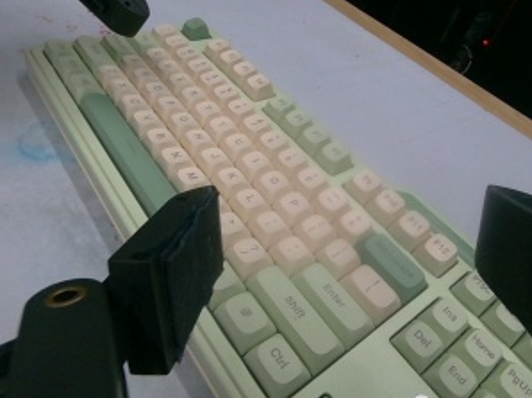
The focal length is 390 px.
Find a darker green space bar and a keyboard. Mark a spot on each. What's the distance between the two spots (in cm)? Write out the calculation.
Darker green space bar: pixel (150, 186), depth: about 19.8 cm
Keyboard: pixel (354, 323), depth: about 16.7 cm
Difference in the image plane: about 11.8 cm
Depth difference = 19.8 - 16.7 = 3.1 cm
Total distance = sqrt(difference in the image plane^2 + depth difference^2) = sqrt(11.8^2 + 3.1^2) = 12.2 cm
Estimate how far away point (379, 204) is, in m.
0.22
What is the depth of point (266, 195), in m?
0.21
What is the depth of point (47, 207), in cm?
20.5
